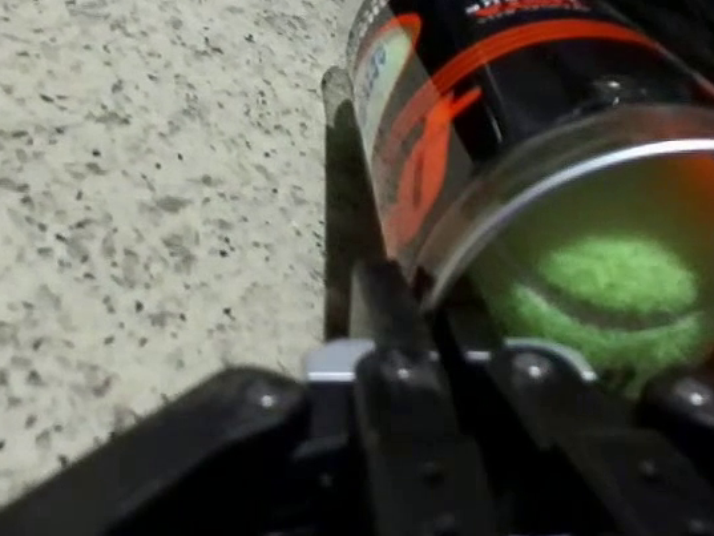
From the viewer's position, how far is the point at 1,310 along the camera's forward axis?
184mm

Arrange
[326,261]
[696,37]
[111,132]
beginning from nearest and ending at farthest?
[111,132] → [326,261] → [696,37]

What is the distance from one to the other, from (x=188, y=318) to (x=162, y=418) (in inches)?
4.14

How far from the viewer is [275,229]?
0.266 meters

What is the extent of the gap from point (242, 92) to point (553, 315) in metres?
0.154

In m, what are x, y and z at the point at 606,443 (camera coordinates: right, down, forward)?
(0.026, 0.018, 0.108)

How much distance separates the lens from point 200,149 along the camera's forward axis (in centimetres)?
26.6

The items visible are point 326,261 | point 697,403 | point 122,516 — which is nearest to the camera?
point 122,516

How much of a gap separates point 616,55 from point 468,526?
0.117m

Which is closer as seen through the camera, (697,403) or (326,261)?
(697,403)

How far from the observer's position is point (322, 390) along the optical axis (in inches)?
5.22

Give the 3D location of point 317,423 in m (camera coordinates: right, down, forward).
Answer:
(-0.005, 0.020, 0.126)

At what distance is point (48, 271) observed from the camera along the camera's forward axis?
0.652ft

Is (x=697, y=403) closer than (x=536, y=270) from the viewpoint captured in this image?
Yes

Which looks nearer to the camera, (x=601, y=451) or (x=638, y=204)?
(x=601, y=451)

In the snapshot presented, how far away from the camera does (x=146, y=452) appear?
0.351ft

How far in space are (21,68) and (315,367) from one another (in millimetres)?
141

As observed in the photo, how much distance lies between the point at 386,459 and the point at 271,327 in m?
0.136

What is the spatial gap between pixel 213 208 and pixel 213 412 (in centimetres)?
14.3

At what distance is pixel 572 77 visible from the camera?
0.175 metres

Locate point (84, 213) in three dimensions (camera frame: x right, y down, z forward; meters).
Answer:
(-0.063, -0.012, 0.218)

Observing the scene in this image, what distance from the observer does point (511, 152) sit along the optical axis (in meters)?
0.163

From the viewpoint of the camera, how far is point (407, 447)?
10.5cm
